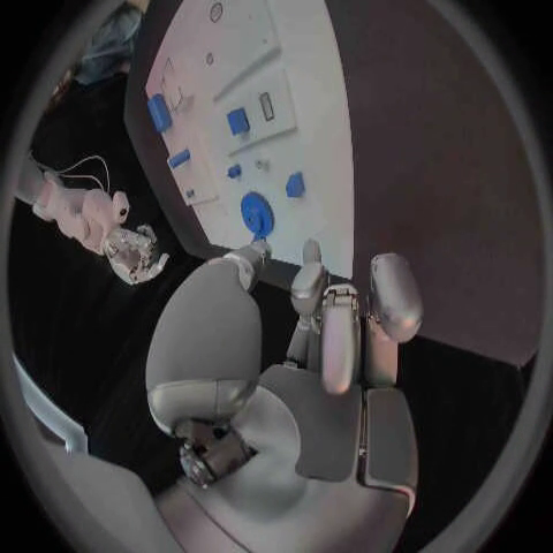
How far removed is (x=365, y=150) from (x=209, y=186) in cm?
25.9

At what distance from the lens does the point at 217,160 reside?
21.1 centimetres

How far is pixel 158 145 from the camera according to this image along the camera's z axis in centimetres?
27.2

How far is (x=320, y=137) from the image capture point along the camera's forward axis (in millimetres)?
127

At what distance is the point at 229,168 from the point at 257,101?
90mm

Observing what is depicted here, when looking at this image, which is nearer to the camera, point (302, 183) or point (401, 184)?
point (401, 184)

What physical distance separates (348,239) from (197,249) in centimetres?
52.2

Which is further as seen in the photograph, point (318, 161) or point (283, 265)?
point (283, 265)

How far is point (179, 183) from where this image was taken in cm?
30.5

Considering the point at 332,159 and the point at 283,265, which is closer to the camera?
the point at 332,159

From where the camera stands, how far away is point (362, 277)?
203 mm

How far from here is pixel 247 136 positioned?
15.8 cm

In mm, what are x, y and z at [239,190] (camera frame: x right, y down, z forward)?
(-63, -110, 232)

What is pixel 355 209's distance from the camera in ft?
0.506

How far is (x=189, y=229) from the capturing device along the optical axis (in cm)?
46.7

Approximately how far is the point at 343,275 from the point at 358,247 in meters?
0.050

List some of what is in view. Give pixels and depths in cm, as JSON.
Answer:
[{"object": "disc", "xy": [256, 214], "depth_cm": 21.9}]

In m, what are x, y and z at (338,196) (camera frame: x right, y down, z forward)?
(0.066, -0.071, 0.157)
